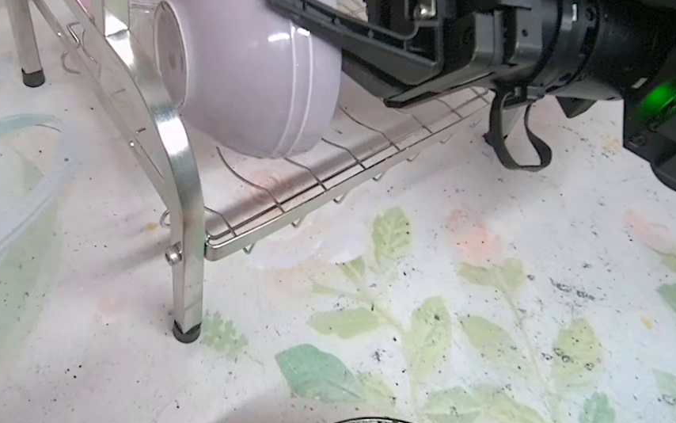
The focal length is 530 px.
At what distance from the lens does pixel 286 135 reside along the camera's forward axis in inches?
10.17

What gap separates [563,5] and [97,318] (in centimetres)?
28.4

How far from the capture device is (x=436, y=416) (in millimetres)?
323

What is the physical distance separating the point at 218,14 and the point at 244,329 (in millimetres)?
172

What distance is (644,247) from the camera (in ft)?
1.50

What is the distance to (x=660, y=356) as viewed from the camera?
39.7cm

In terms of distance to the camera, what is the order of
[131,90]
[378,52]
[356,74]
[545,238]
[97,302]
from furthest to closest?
[545,238] > [97,302] > [356,74] > [378,52] > [131,90]

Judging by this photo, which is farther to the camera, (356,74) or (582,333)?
(582,333)

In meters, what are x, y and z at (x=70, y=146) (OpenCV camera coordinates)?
(-0.192, -0.044, 0.357)

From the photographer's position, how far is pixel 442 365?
1.125 feet

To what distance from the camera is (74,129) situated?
365mm

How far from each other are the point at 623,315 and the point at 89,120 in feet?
1.33

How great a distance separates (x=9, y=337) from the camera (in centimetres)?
27.3

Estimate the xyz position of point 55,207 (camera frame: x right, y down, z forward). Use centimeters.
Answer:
(-18.6, -0.2, 32.5)

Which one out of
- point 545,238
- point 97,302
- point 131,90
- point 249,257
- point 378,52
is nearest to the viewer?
point 131,90

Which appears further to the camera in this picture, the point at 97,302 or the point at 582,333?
the point at 582,333

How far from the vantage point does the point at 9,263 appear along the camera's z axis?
0.30 meters

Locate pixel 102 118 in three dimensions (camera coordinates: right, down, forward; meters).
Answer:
(-0.179, -0.066, 0.379)

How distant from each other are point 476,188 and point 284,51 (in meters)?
0.25

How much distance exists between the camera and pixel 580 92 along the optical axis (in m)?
0.29

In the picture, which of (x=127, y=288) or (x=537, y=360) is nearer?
(x=127, y=288)

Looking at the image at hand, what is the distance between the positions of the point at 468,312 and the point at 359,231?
0.285ft

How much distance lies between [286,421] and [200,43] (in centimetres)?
19.2
